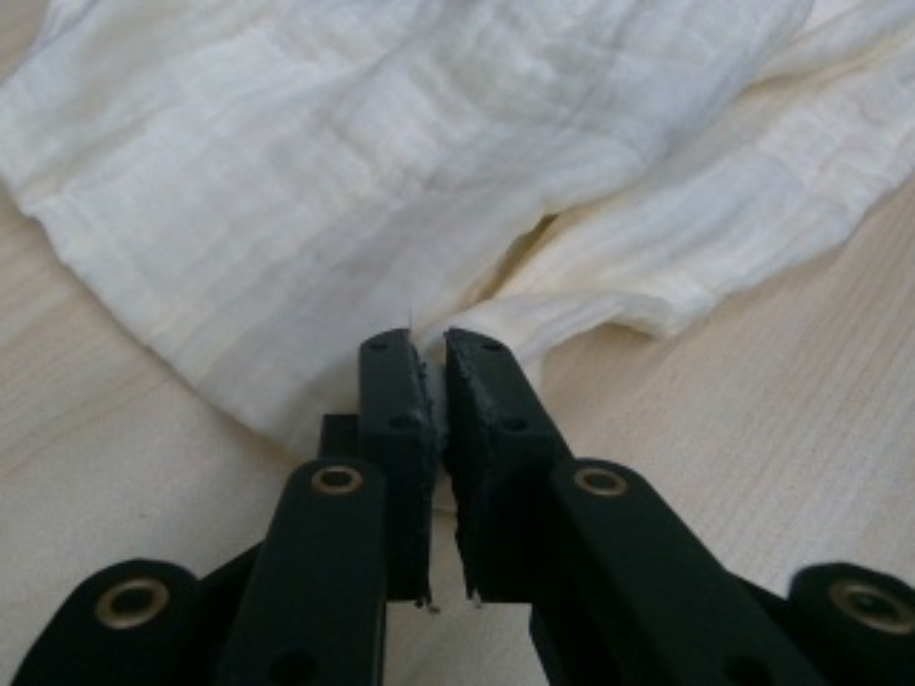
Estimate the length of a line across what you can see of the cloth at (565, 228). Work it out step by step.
Real span ≈ 18.6 cm
Opposite edges: (47, 228), (850, 228)
Span in pixels = 850 − 47 = 803 px
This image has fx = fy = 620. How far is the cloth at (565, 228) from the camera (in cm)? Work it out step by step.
Distance = focal length × real span ÷ span in pixels = 620 × 18.6 ÷ 803 = 14.4 cm
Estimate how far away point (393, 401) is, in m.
0.085
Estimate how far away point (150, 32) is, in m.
0.169
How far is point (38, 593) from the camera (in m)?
0.115
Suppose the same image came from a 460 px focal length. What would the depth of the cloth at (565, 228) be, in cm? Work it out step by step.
Distance = focal length × real span ÷ span in pixels = 460 × 18.6 ÷ 803 = 10.7 cm
